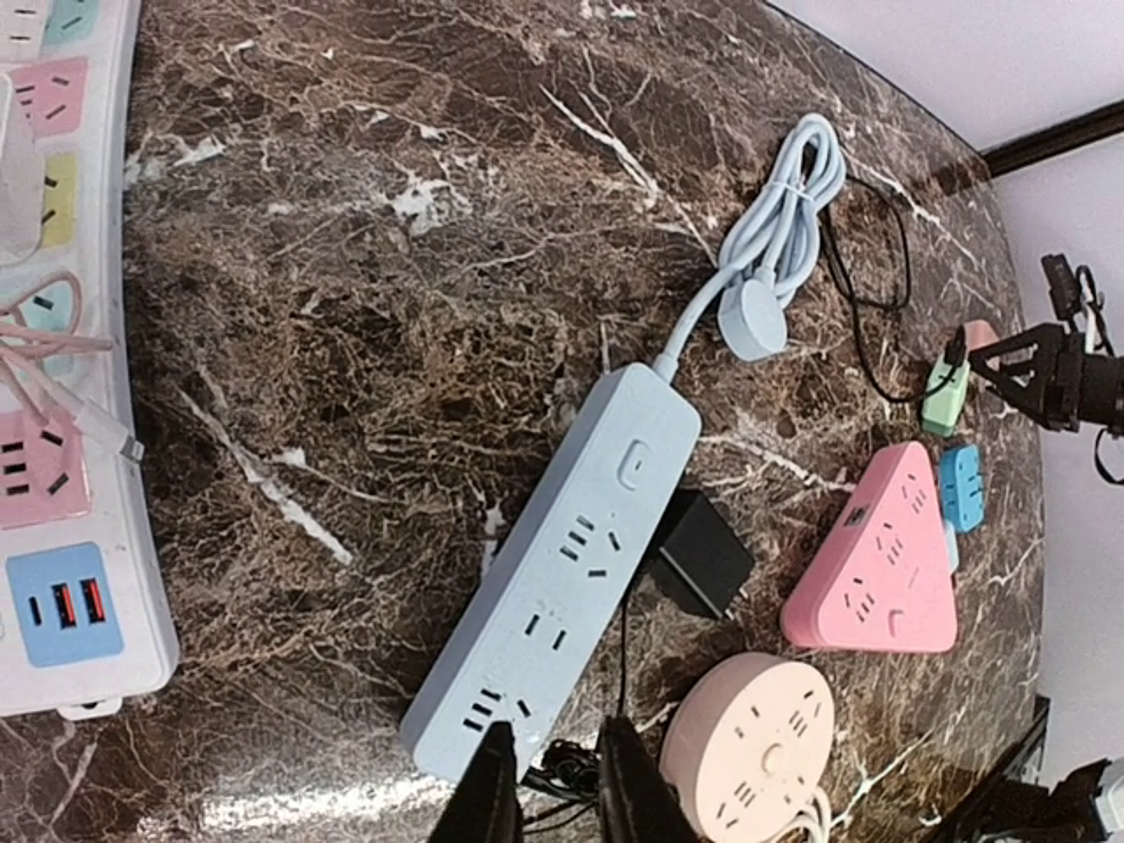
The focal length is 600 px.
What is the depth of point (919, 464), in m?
0.33
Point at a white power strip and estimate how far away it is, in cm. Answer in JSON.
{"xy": [524, 640], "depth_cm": 20.0}
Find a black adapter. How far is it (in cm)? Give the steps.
Location: (699, 562)
Opposite edges: (677, 603), (721, 515)
Span in the image = √((721 − 677)² + (603 − 515)²) = 98 px
Actual span ≈ 4.2 cm
Depth = focal length × actual span ÷ span in the image = 600 × 4.2 ÷ 98 = 25.7 cm
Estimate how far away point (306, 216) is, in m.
0.21
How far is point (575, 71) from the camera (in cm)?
27.4
